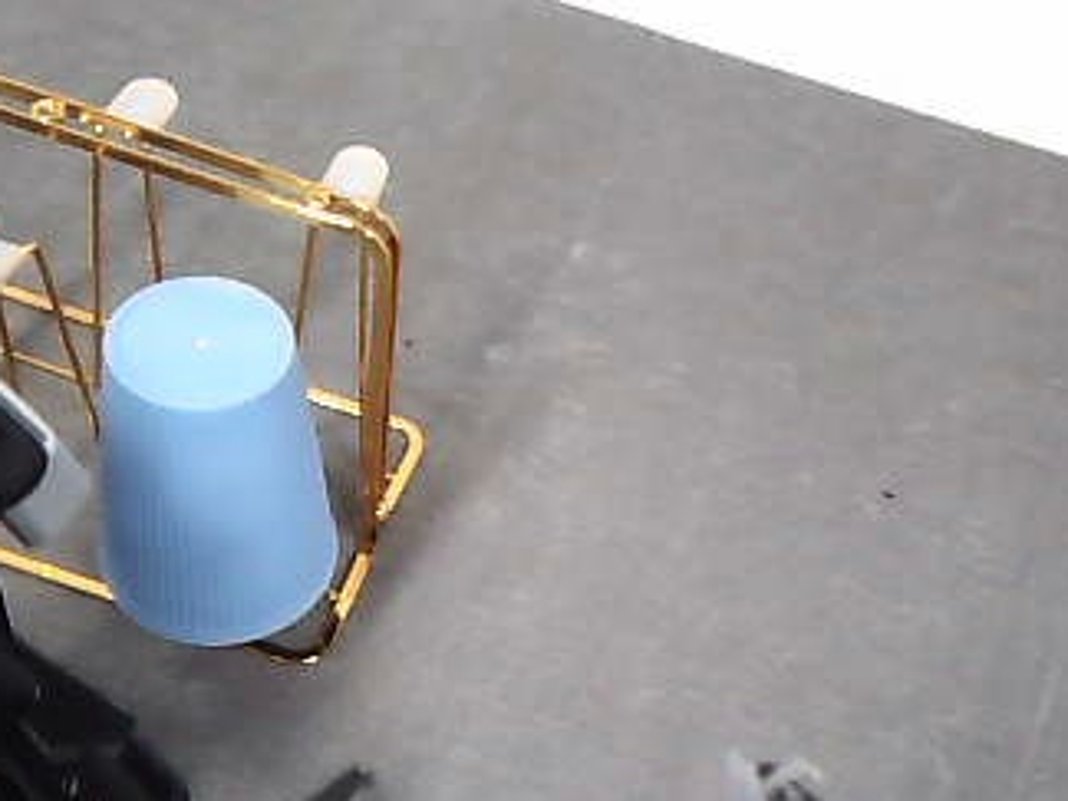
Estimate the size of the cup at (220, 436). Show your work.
True span ≈ 12.4 cm
Opposite edges: (220, 278), (220, 644)
Apparent span = 644 − 278 = 366 px
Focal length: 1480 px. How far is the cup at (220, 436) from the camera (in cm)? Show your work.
Depth = focal length × true span / apparent span = 1480 × 12.4 / 366 = 50.1 cm
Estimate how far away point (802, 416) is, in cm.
67.1
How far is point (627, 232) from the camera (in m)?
0.724
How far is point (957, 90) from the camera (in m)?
0.819
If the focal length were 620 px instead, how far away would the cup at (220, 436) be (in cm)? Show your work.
Depth = focal length × true span / apparent span = 620 × 12.4 / 366 = 21.0 cm
